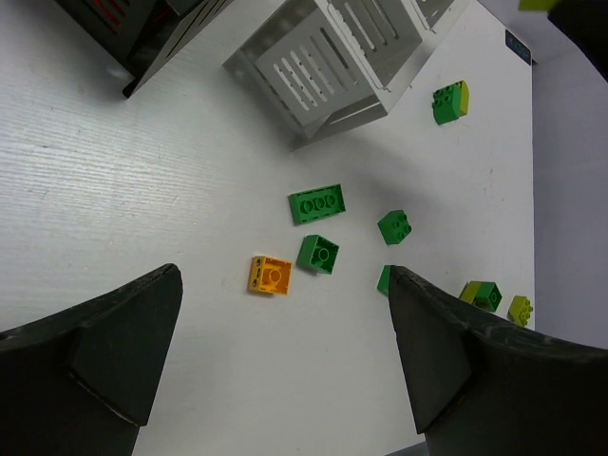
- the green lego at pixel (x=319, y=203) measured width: 0.03 m
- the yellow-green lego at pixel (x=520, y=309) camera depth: 0.64 m
